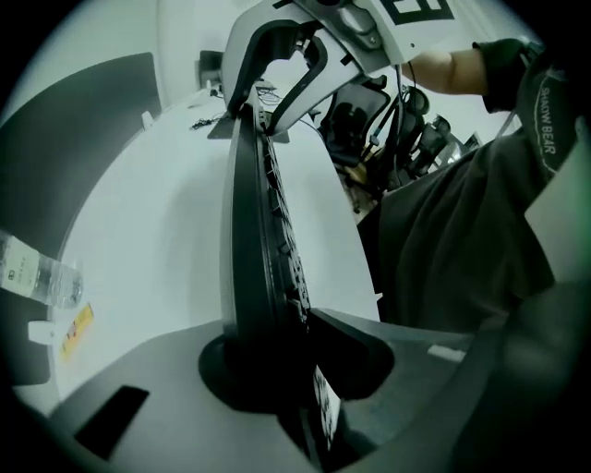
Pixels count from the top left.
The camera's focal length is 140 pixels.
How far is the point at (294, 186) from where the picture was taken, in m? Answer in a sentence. The camera sees the point at (294, 186) at a depth of 0.262 m.
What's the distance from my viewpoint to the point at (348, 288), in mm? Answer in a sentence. The point at (348, 288) sits 172 mm from the camera.
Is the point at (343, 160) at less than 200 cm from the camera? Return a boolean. True
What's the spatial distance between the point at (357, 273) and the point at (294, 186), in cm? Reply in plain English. Straight-line distance, the point at (357, 273) to the point at (294, 186): 19.3 cm.
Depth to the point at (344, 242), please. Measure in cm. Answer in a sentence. In camera coordinates, the point at (344, 242) has a depth of 20.8 cm.
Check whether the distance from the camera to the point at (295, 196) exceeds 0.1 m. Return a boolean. True
